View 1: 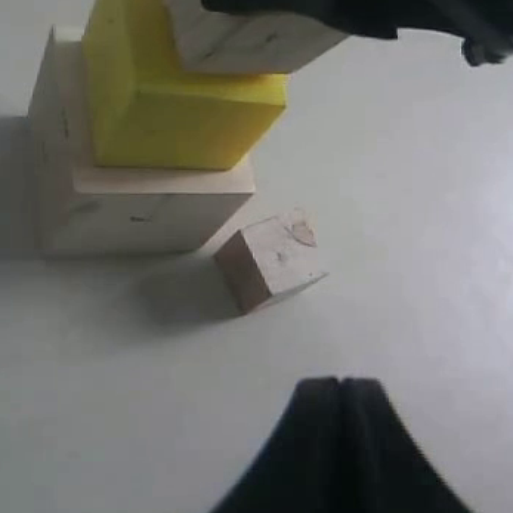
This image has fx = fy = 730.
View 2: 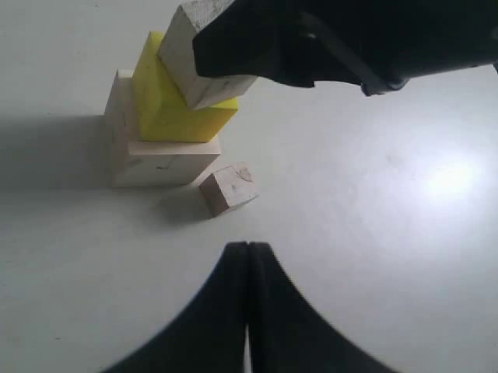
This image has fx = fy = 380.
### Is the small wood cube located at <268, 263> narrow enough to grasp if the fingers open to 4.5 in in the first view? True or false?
true

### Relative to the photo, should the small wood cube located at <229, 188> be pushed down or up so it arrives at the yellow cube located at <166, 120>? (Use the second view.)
up

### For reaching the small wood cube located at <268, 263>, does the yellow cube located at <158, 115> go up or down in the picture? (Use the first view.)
down

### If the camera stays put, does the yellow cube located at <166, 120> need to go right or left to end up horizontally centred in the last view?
right

